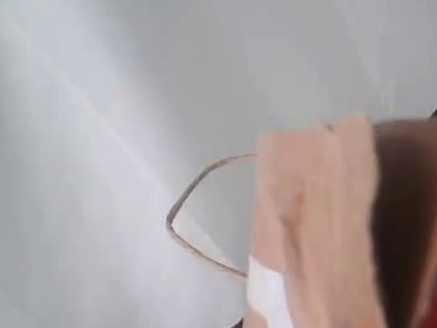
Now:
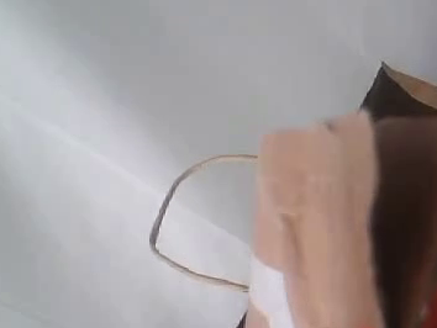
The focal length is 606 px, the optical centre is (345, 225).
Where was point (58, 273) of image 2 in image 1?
[34, 237]
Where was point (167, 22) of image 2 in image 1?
[221, 26]
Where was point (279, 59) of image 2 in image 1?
[314, 93]
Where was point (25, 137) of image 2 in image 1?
[48, 92]
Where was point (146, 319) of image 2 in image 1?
[105, 310]
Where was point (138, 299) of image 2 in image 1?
[105, 287]
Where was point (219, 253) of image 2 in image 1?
[199, 263]
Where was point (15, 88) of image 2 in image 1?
[55, 42]
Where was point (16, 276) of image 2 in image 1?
out of view
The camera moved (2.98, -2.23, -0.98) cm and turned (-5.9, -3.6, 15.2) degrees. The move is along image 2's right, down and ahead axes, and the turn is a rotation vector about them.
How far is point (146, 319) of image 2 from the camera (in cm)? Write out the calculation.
Same point in image 1: (105, 310)
Lens distortion: small
Corrected for the turn = (105, 310) rotated by (5.9, 3.6, -15.2) degrees = (172, 299)
Shift in x = 172 - 146 = 26 px
Pixels from centre = 172 - 345 = -173 px
Depth = (focal length * move right - pixels from centre * move ahead) / shift = (606 * 2.98 - (-173) * (-0.98)) / 26 = (1805.88 - 169.54) / 26 = 1636.34 / 26 = 62.9 cm
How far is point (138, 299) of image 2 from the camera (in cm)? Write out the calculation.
Same point in image 1: (105, 287)
Lens distortion: small
Corrected for the turn = (105, 287) rotated by (5.9, 3.6, -15.2) degrees = (165, 278)
Shift in x = 165 - 138 = 27 px
Pixels from centre = 165 - 345 = -180 px
Depth = (focal length * move right - pixels from centre * move ahead) / shift = (606 * 2.98 - (-180) * (-0.98)) / 27 = (1805.88 - 176.4) / 27 = 1629.48 / 27 = 60.4 cm
